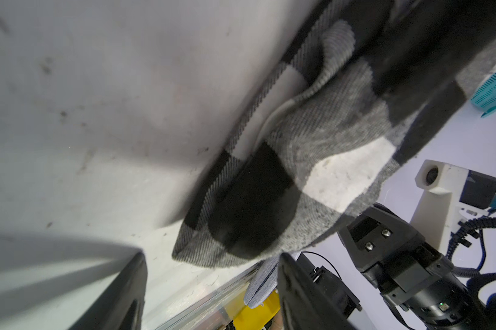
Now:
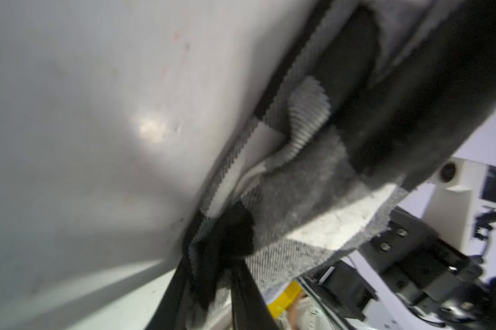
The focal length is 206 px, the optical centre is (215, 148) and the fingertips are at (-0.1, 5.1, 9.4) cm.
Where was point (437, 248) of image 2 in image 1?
[420, 252]
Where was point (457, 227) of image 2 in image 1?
[438, 229]
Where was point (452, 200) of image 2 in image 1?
[435, 203]
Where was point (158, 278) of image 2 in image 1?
[170, 225]
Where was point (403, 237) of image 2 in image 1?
[387, 238]
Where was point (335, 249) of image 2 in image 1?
[341, 212]
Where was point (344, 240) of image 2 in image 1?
[350, 201]
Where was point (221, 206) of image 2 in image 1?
[246, 147]
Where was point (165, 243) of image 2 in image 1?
[189, 172]
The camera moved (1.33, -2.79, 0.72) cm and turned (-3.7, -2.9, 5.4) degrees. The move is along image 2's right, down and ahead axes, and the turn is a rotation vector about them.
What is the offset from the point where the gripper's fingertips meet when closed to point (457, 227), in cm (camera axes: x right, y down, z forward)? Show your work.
In image 1: (438, 229)
Lens distortion: small
Corrected for the turn = (438, 229) rotated by (3.7, 2.9, -5.4) degrees = (463, 196)
Parallax in y = 196 - 227 = -31 px
Pixels from centre = 196 - 148 = 48 px
Depth = (focal length × move down - pixels from centre × move ahead) / parallax = (206 × (-2.79) - 48 × 0.72) / (-31) = (-574.74 - 34.56) / (-31) = -609.3 / (-31) = 19.7 cm
Right of the camera ≈ 23.3 cm
Down from the camera ≈ 7.1 cm
From the fingertips = (right, down, depth) - fingertips = (23.3, 7.1, 19.7) - (-0.1, 5.1, 9.4) = (23.4, 2.0, 10.3) cm
Is that point where the fingertips would close? no
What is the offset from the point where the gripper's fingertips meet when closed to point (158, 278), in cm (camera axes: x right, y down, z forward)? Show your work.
In image 1: (170, 225)
Lens distortion: small
Corrected for the turn = (170, 225) rotated by (3.7, 2.9, -5.4) degrees = (188, 213)
Parallax in y = 213 - 278 = -65 px
Pixels from centre = 213 - 148 = 65 px
Depth = (focal length × move down - pixels from centre × move ahead) / parallax = (206 × (-2.79) - 65 × 0.72) / (-65) = (-574.74 - 46.8) / (-65) = -621.54 / (-65) = 9.6 cm
Right of the camera ≈ -2.7 cm
Down from the camera ≈ 5.7 cm
From the fingertips = (right, down, depth) - fingertips = (-2.7, 5.7, 9.6) - (-0.1, 5.1, 9.4) = (-2.6, 0.6, 0.2) cm
Is that point where the fingertips would close? maybe
